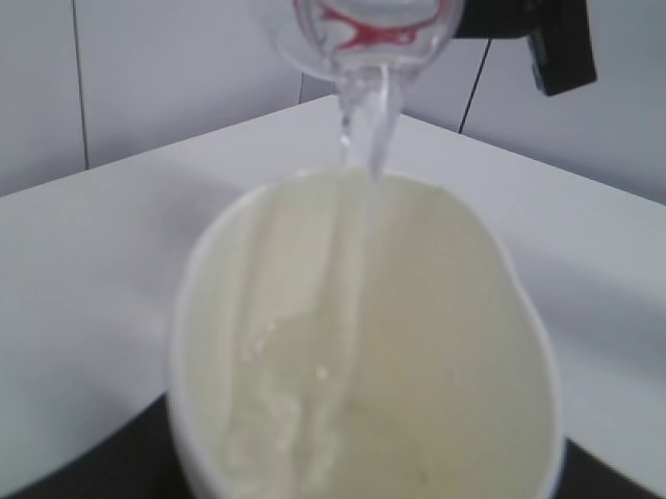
Operator: The surface at (504, 392) vs the surface at (615, 20): is the first one nearer the camera?
Robot: yes
Operator: From where this photo was taken, how far away is the surface at (169, 111)? Round it.
Robot: 0.47 m
Operator: Which of the surface at (15, 235) and the surface at (634, 141) is the camera farther from?
Robot: the surface at (634, 141)
Operator: Out of the surface at (199, 18) and the surface at (642, 327), which is closer in?
Robot: the surface at (642, 327)
Operator: Based on this photo, what's the distance between the surface at (615, 20) and the surface at (504, 392)? Round it.
Robot: 0.56 m
Operator: Checking: how far is the surface at (634, 141) from the surface at (642, 327)? Round it.
Robot: 0.29 m
